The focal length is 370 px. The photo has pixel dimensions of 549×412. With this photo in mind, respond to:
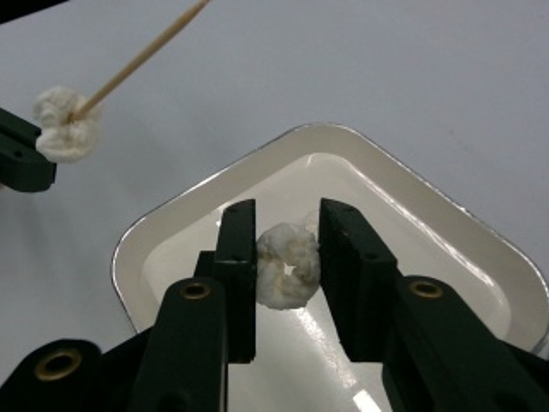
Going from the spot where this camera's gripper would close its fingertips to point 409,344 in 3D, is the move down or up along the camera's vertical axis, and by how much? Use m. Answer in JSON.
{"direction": "down", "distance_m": 0.016}

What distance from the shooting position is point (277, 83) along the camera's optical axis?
274 mm

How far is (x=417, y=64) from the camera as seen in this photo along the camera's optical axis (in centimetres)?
27.3

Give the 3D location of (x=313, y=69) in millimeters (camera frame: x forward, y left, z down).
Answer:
(281, -29, -102)

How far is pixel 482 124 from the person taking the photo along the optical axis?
0.760 feet

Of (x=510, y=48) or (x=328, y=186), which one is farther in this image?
(x=510, y=48)

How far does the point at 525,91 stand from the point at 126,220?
262 mm

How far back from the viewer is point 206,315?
0.204 feet

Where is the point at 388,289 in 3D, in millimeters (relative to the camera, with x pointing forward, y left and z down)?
(74, -22, 16)

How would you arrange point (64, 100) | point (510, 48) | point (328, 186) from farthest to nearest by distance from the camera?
point (510, 48), point (328, 186), point (64, 100)

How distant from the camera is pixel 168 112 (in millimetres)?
265

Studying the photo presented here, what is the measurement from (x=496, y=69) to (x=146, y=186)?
24.7 cm

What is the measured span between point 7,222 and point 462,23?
1.164 feet

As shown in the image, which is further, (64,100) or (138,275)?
(138,275)

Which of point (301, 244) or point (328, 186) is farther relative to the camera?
point (328, 186)

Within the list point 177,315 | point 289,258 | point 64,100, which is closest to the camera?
point 177,315

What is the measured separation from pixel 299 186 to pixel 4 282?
0.168 meters

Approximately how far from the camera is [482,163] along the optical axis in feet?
0.701

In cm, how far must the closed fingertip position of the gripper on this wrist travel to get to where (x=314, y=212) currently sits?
7.7

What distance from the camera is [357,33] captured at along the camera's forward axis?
0.305 metres

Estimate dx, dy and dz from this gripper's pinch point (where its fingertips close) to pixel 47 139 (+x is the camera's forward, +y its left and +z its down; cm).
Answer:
(1.1, 8.1, -2.9)

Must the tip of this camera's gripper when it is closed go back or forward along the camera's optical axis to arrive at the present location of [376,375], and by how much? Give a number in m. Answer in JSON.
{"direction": "forward", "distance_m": 0.038}

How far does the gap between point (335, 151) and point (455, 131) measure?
0.076 metres

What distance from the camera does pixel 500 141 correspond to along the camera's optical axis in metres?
0.222

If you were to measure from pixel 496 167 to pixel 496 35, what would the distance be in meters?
0.137

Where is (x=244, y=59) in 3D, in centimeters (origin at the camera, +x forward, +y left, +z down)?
(29.7, 2.4, -11.7)

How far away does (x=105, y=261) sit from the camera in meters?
0.194
